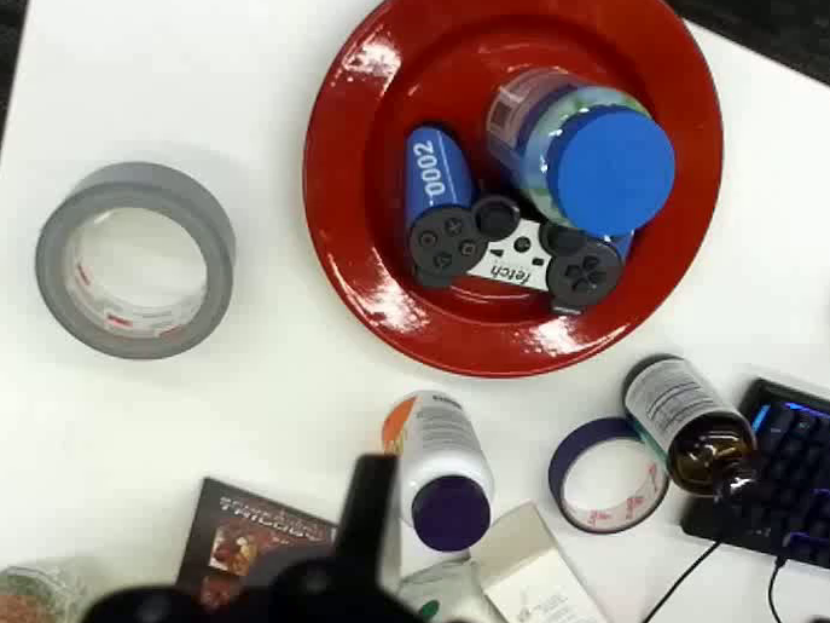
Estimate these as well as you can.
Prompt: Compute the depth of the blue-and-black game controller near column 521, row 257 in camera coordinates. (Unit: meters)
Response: 0.524 meters

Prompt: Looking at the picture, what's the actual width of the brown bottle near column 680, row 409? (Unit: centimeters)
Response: 5.2 centimeters

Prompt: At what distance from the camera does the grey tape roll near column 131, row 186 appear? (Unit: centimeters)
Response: 47.0 centimeters

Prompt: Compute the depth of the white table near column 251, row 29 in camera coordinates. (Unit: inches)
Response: 19.1 inches

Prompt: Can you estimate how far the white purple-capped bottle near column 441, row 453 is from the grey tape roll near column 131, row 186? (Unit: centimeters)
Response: 22.6 centimeters

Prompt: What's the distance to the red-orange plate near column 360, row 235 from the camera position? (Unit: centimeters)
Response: 52.6 centimeters

